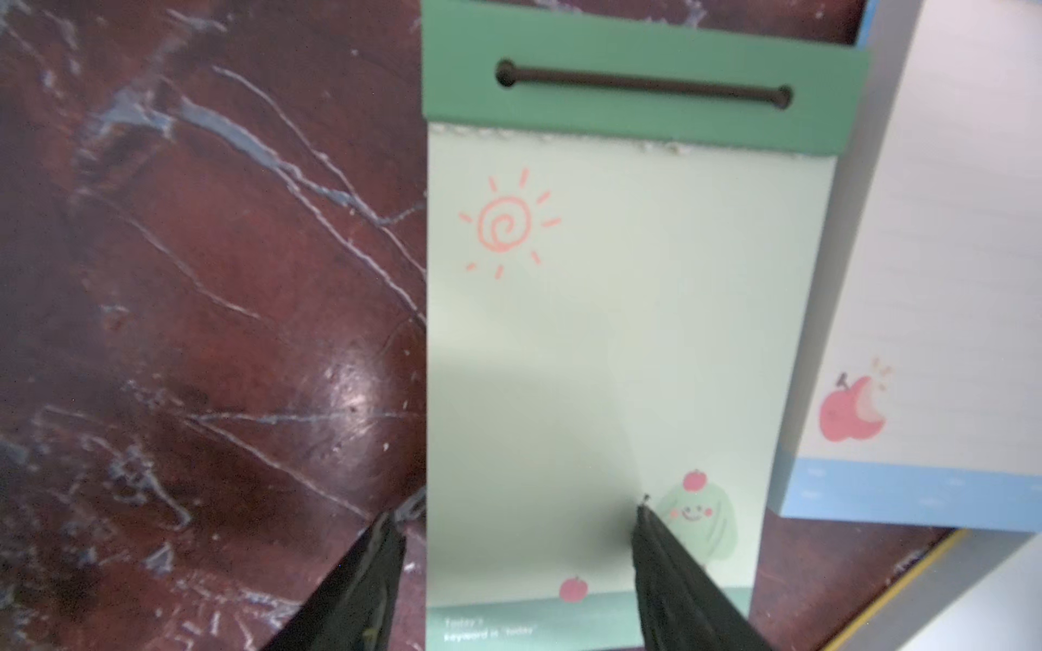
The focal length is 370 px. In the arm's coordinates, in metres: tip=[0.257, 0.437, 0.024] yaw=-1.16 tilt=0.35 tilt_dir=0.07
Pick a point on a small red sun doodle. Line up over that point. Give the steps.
Small red sun doodle: pixel (504, 222)
Spot straight below the gripper: (514, 528)
Gap right in the image ≈ -0.004 m
Gap up in the image ≈ 0.071 m
Image right, in the arm's axes = (cos(yaw), sin(yaw)) = (cos(-1.16), sin(-1.16)) = (0.399, -0.917)
Image up, in the arm's axes = (-sin(yaw), cos(yaw)) = (0.917, 0.399)
Move = gap right × image right + gap up × image up = -0.004 × (0.399, -0.917) + 0.071 × (0.917, 0.399) = (0.064, 0.032) m
New position = tip + move = (0.257, 0.437) + (0.064, 0.032) = (0.321, 0.469) m
Length of the move = √(0.064² + 0.032²) = 0.072 m
Already lined up (within 0.02 m)? 0.072 ≥ 0.02, so no
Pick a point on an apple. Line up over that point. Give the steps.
Apple: pixel (573, 588)
Spot straight below the gripper: (514, 528)
Gap right in the image ≈ 0.017 m
Gap up in the image ≈ -0.017 m
Image right, in the arm's axes = (cos(yaw), sin(yaw)) = (cos(-1.16), sin(-1.16)) = (0.399, -0.917)
Image up, in the arm's axes = (-sin(yaw), cos(yaw)) = (0.917, 0.399)
Move = gap right × image right + gap up × image up = 0.017 × (0.399, -0.917) + (-0.017) × (0.917, 0.399) = (-0.009, -0.022) m
New position = tip + move = (0.257, 0.437) + (-0.009, -0.022) = (0.248, 0.415) m
Length of the move = √((-0.009)² + (-0.022)²) = 0.024 m
Already lined up (within 0.02 m)? 0.024 ≥ 0.02, so no
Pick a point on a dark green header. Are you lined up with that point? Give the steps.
Dark green header: pixel (475, 34)
Spot straight below the gripper: (514, 528)
Gap right in the image ≈ -0.010 m
Gap up in the image ≈ 0.102 m
Image right, in the arm's axes = (cos(yaw), sin(yaw)) = (cos(-1.16), sin(-1.16)) = (0.399, -0.917)
Image up, in the arm's axes = (-sin(yaw), cos(yaw)) = (0.917, 0.399)
Move = gap right × image right + gap up × image up = -0.010 × (0.399, -0.917) + 0.102 × (0.917, 0.399) = (0.090, 0.050) m
New position = tip + move = (0.257, 0.437) + (0.090, 0.050) = (0.347, 0.487) m
Length of the move = √(0.090² + 0.050²) = 0.103 m
Lined up (within 0.02 m)? 0.103 ≥ 0.02, so no
